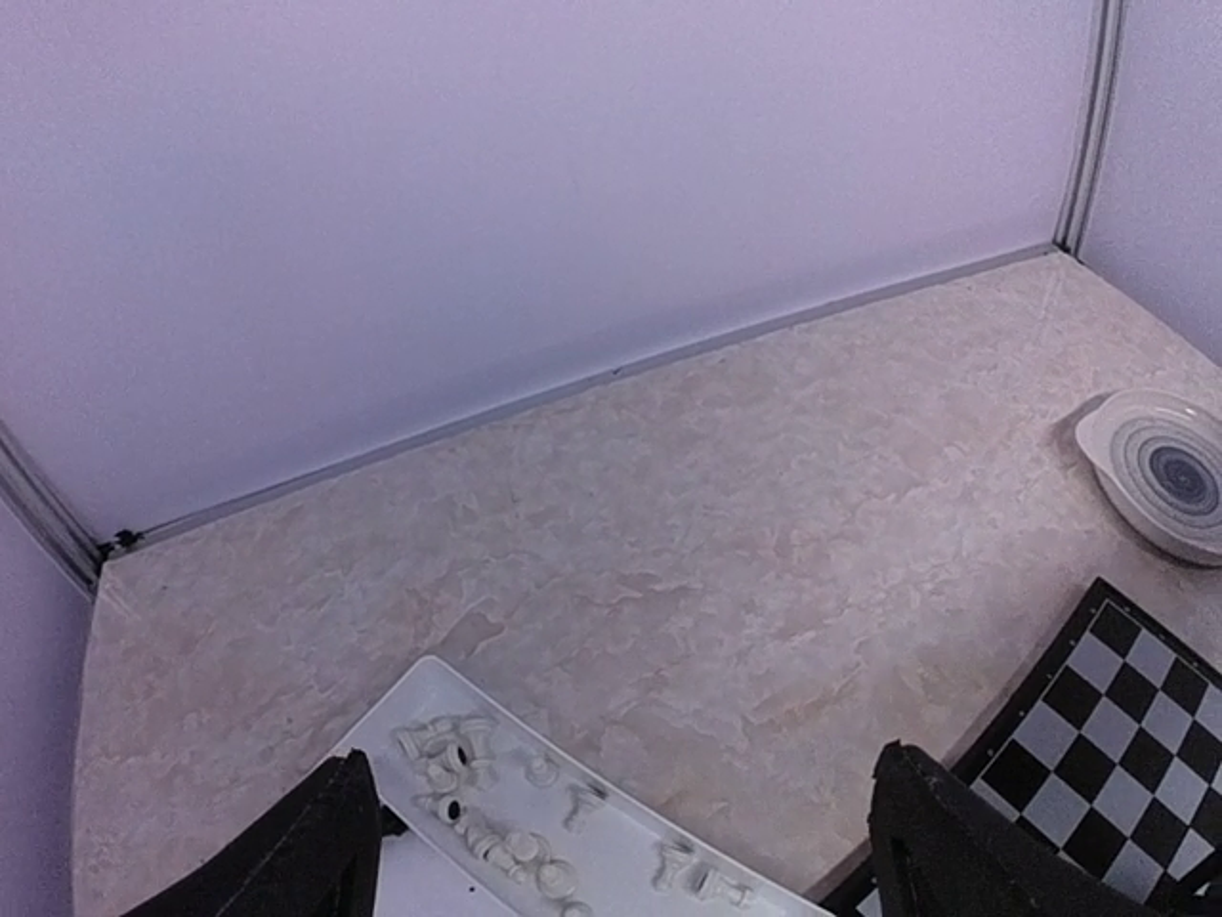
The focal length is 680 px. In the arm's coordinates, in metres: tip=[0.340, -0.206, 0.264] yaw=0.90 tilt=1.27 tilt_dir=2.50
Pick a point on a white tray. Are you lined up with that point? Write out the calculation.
White tray: pixel (613, 854)
Where the gripper would land if lowered vertically: below the picture
Error right in the picture ≈ -0.027 m
Error up in the picture ≈ 0.050 m
Picture right, in the arm's axes = (cos(yaw), sin(yaw)) = (cos(0.90), sin(0.90)) = (0.622, 0.783)
Picture up, in the arm's axes = (-sin(yaw), cos(yaw)) = (-0.783, 0.622)
Move = error right * picture right + error up * picture up = -0.027 * (0.622, 0.783) + 0.050 * (-0.783, 0.622) = (-0.056, 0.010) m
Goal = tip + move = (0.340, -0.206) + (-0.056, 0.010) = (0.284, -0.196) m
Length of the move = sqrt((-0.056)^2 + 0.010^2) = 0.057 m
Lined up (within 0.02 m)? 0.057 >= 0.02, so no
